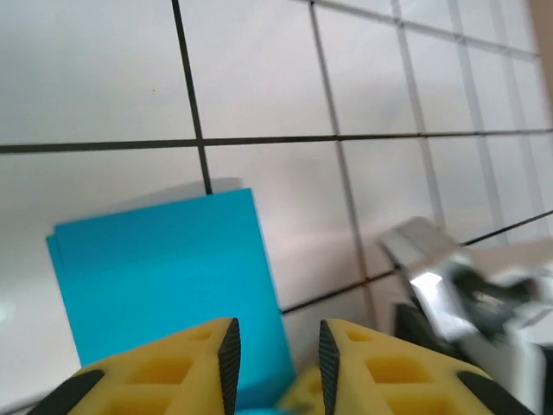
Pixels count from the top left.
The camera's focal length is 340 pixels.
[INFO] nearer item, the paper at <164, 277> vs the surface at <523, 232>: paper at <164, 277>
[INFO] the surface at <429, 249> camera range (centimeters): 13.7
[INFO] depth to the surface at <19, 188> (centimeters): 13.6
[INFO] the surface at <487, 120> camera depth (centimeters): 35.7
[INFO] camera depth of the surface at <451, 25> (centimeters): 34.2
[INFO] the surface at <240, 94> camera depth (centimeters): 19.8
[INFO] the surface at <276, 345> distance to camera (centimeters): 18.9
